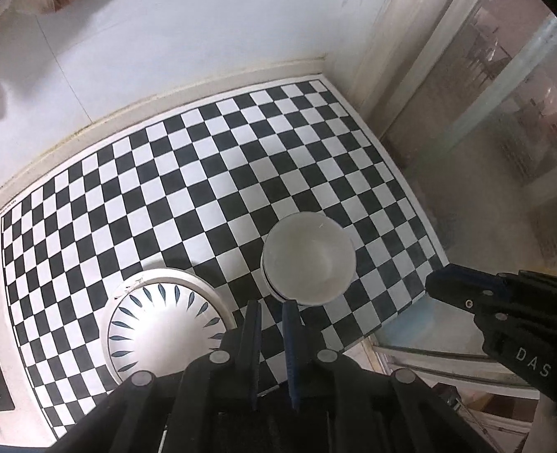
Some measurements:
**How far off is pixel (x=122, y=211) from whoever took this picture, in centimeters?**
approximately 38.2 cm

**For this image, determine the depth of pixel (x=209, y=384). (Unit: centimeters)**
approximately 6.2 cm

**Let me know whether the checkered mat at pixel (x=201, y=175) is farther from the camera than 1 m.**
no

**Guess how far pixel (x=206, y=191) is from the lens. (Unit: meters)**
approximately 0.416 m

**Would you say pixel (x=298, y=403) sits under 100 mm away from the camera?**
yes

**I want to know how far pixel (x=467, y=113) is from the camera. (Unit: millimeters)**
approximately 372 mm

